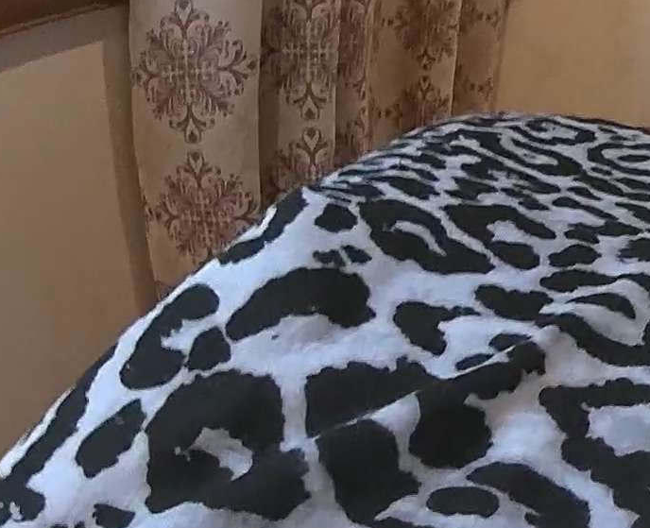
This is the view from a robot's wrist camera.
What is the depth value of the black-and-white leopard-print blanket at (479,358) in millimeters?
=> 197
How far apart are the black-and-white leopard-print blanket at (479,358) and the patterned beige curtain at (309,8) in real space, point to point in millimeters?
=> 480
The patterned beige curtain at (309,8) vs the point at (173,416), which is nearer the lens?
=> point at (173,416)
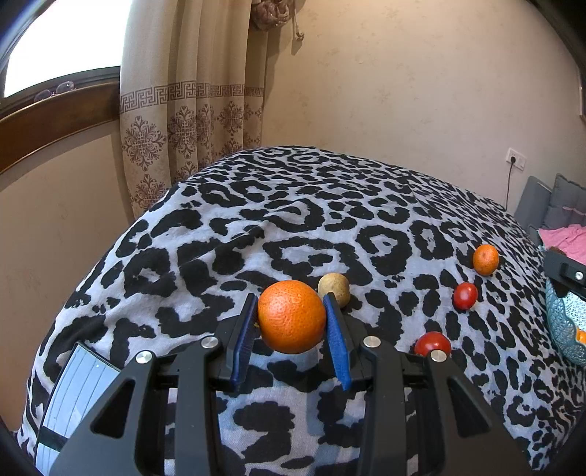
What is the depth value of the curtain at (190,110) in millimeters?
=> 480
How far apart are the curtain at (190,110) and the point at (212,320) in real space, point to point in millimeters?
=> 561
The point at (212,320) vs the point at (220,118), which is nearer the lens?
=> point at (212,320)
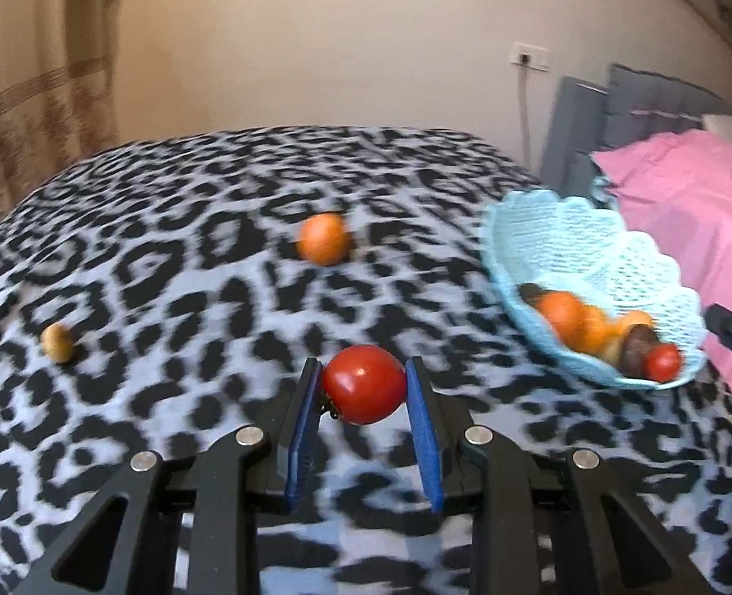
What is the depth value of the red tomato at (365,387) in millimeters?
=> 115
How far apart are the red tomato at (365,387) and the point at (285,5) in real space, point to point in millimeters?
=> 1208
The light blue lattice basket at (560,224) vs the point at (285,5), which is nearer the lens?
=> light blue lattice basket at (560,224)
